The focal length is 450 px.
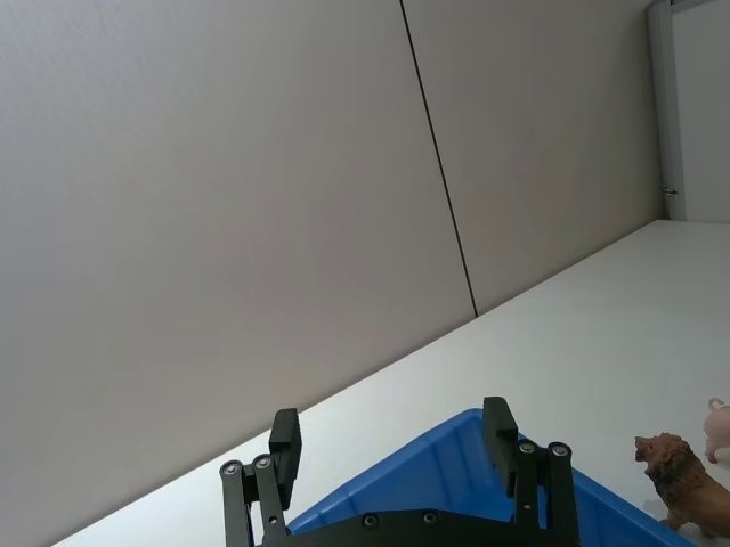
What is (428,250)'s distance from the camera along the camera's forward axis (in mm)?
605

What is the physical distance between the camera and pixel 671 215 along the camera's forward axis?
78.4 centimetres

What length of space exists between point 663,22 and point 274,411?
797 mm

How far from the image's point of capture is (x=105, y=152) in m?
0.428

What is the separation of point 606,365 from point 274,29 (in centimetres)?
50.7

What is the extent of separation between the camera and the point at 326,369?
0.566 meters

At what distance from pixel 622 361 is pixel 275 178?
0.427 meters

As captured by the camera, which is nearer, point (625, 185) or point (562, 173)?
point (562, 173)

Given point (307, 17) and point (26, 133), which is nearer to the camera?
point (26, 133)

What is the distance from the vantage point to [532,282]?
69.7 cm

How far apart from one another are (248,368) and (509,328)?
339mm

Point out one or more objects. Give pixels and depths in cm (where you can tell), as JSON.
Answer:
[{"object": "reddish-brown lion", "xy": [687, 484], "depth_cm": 27.0}, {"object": "pale pink pig", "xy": [720, 427]}, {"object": "box", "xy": [456, 447], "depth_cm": 34.9}]

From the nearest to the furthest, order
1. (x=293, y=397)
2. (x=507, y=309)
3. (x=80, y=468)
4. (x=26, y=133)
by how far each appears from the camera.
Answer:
(x=26, y=133), (x=80, y=468), (x=293, y=397), (x=507, y=309)

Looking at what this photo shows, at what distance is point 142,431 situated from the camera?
1.556 ft

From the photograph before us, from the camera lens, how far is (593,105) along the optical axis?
2.246 feet

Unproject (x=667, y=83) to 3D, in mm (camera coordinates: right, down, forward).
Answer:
(476, -290, 704)

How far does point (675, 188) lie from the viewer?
2.483 ft

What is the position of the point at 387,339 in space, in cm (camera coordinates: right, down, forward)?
(2.7, 9.6, 59.9)
